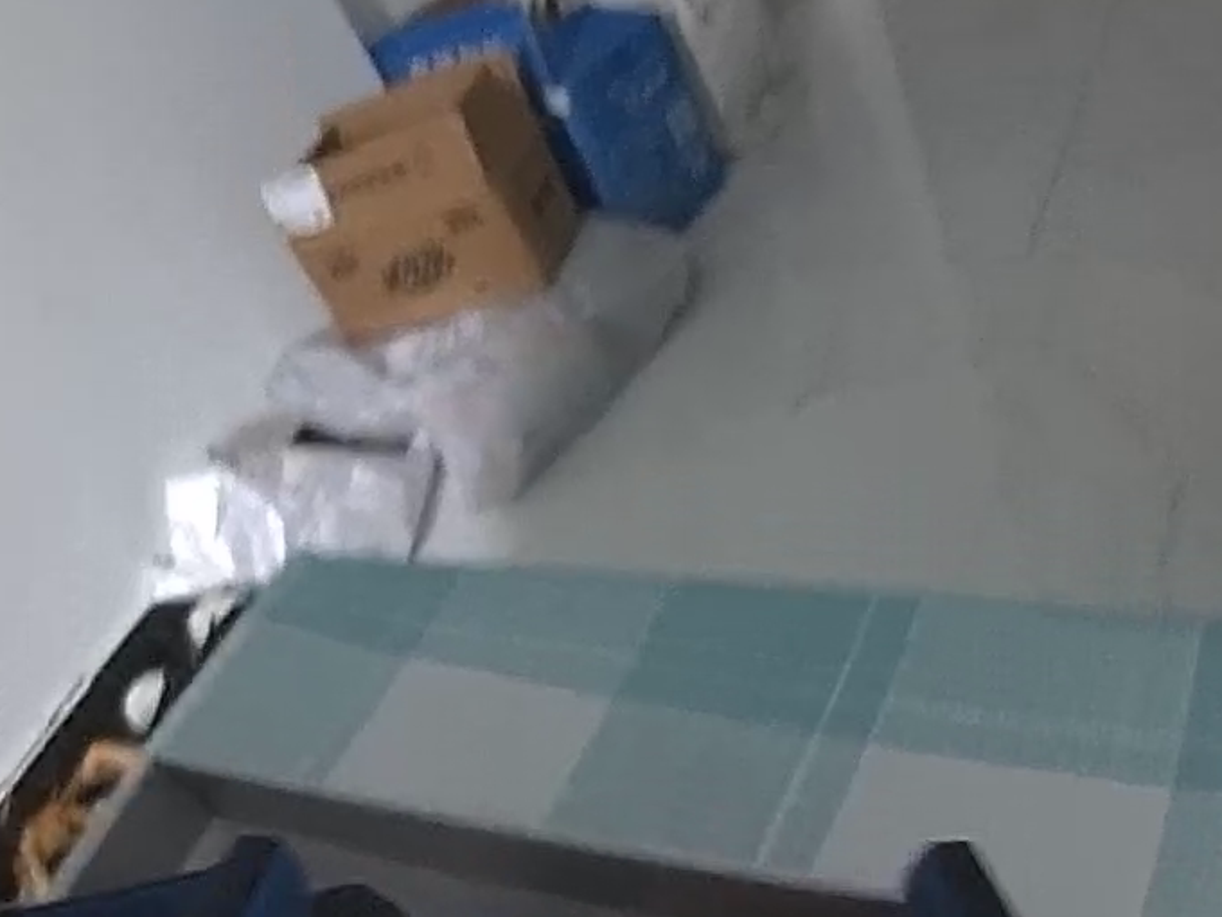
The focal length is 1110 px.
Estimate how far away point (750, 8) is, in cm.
143.2
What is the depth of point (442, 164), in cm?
104.1
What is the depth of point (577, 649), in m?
0.303
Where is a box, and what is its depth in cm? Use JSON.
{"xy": [425, 205], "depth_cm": 107.5}
